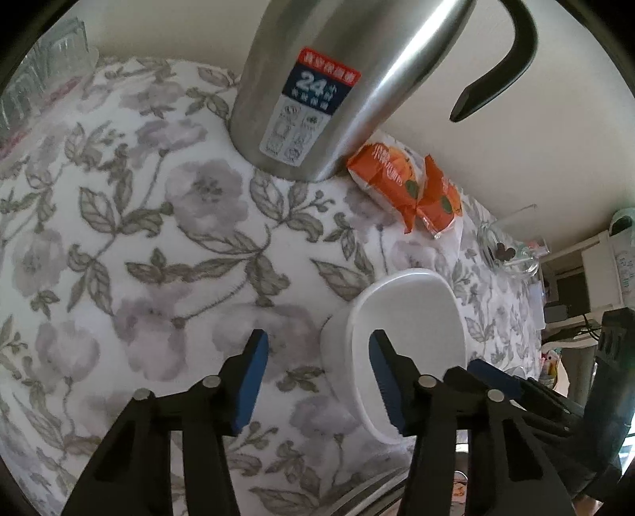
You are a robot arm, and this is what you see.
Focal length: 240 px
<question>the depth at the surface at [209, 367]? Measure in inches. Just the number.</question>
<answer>5.5</answer>
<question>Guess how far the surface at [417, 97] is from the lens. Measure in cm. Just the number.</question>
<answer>24.1</answer>
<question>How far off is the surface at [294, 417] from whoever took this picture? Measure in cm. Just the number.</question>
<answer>15.5</answer>
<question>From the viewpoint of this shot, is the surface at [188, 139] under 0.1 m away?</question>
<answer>no</answer>
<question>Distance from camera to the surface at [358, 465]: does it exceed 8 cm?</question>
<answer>yes</answer>
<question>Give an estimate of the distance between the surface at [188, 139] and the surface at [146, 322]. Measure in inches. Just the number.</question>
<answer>6.1</answer>
